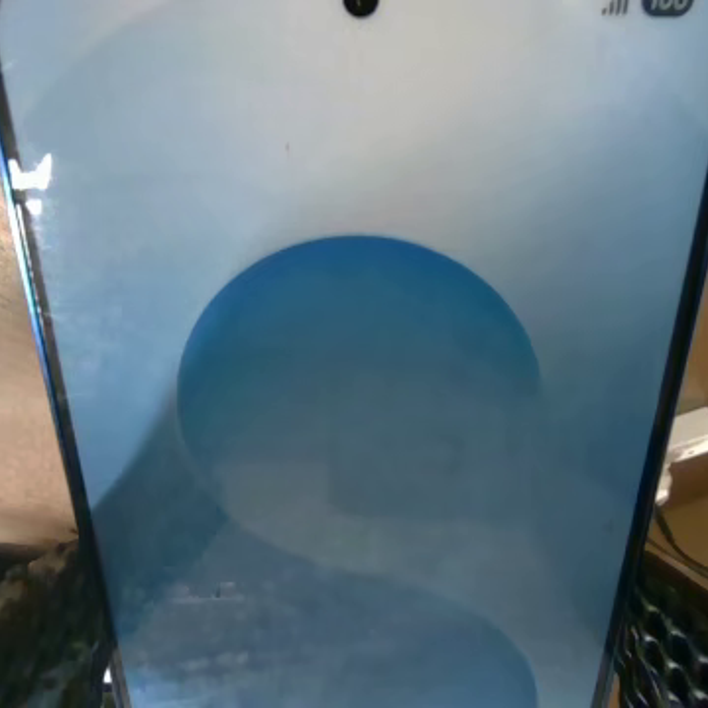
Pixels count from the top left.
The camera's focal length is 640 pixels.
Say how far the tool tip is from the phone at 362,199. about 0.056 metres
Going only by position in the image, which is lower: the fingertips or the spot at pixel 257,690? the spot at pixel 257,690
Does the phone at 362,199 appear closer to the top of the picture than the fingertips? yes
